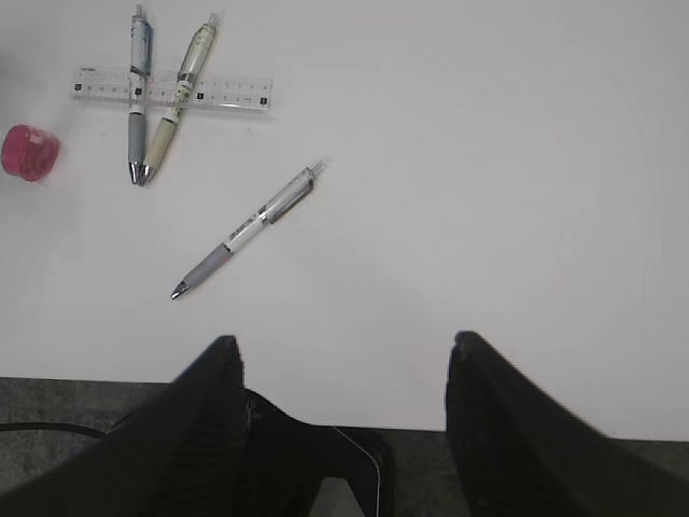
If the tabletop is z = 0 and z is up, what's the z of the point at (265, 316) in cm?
Approx. 0.0cm
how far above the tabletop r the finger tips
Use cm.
Approx. 26.0cm
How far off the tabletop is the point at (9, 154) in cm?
Approx. 2.9cm
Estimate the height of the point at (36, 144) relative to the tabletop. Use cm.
Approx. 2.1cm
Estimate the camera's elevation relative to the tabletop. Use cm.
Approx. 38.3cm
